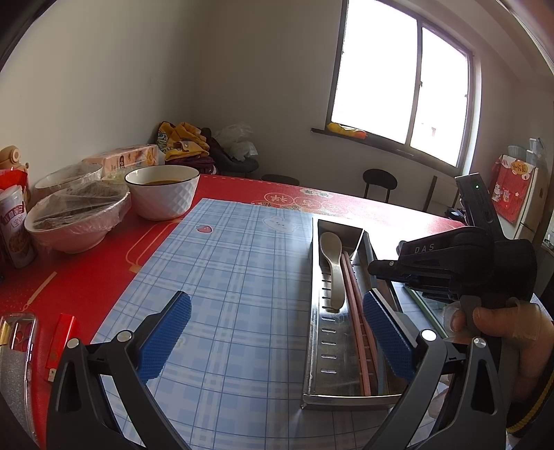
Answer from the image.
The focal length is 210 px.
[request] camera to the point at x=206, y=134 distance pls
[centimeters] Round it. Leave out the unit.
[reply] 102
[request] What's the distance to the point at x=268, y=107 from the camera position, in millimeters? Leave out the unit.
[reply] 1144
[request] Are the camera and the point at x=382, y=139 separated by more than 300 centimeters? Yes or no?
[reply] no
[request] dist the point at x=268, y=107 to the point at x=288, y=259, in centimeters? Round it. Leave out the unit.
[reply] 116
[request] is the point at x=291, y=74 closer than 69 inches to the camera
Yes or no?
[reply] yes
